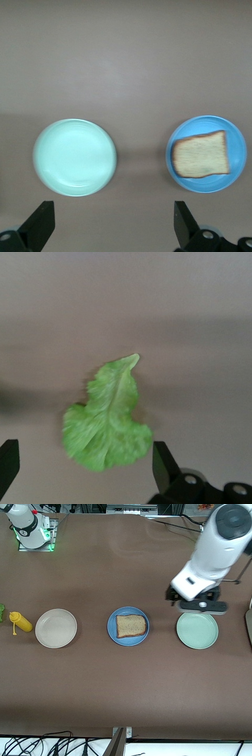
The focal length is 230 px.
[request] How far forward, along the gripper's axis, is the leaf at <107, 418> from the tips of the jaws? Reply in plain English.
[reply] The approach depth from the fingertips to the leaf at <107, 418> is about 0.120 m.
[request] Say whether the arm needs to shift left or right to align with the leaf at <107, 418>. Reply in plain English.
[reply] To center on the leaf at <107, 418>, the arm must translate right.
